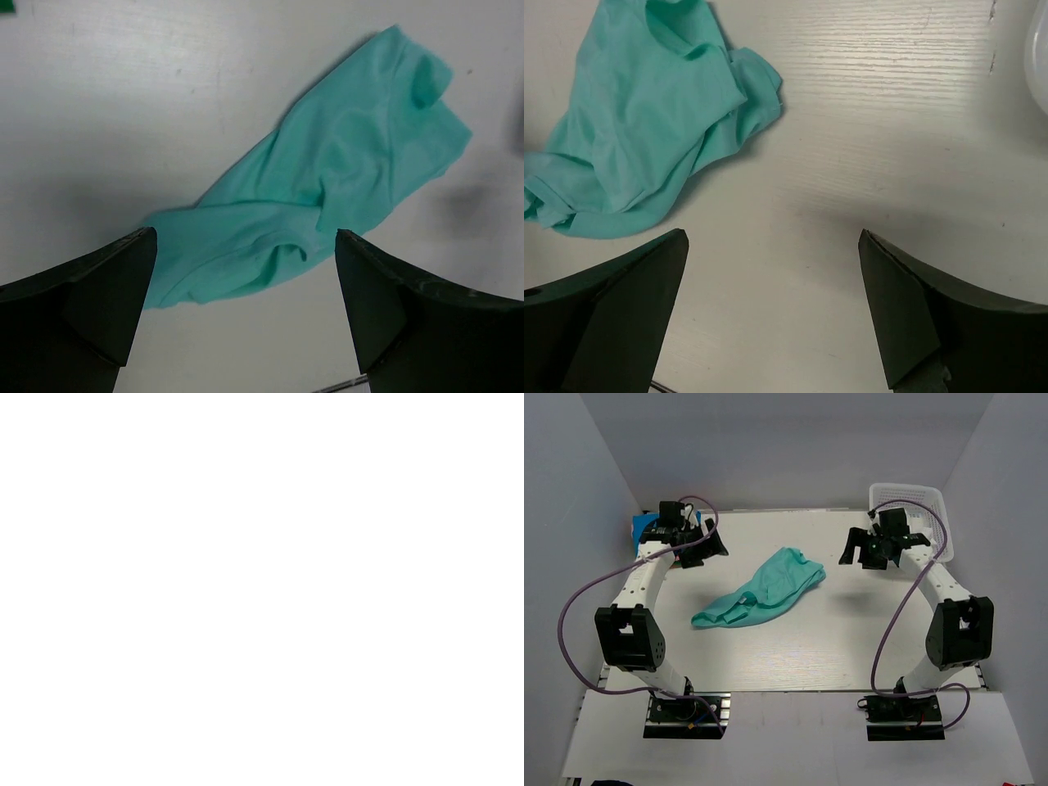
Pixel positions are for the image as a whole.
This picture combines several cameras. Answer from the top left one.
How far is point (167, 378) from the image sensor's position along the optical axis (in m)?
0.366

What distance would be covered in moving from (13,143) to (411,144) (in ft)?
1.219

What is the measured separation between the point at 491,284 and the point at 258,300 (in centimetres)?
50.9

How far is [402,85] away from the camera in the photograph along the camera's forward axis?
0.336 m

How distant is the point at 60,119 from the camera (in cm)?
25.0

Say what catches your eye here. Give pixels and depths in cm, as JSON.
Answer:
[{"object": "shirt", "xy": [328, 197], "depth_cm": 33.8}]

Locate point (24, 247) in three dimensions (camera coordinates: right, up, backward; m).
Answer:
(-0.194, -0.040, -0.266)

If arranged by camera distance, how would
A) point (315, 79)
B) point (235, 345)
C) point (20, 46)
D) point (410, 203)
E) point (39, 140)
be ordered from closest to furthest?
point (20, 46), point (39, 140), point (315, 79), point (235, 345), point (410, 203)

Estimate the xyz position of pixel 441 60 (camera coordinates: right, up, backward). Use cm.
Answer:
(19.6, 14.7, -33.7)

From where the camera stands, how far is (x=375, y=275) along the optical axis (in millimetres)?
97

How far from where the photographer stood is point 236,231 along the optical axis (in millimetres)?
303

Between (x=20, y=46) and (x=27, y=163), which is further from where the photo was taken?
(x=27, y=163)

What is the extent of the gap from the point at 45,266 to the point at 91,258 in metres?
0.222

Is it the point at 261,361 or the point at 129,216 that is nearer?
the point at 129,216

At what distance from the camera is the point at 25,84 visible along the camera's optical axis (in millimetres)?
235

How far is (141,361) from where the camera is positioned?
1.134ft

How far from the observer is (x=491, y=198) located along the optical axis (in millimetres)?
528

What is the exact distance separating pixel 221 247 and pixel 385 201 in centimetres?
18.7
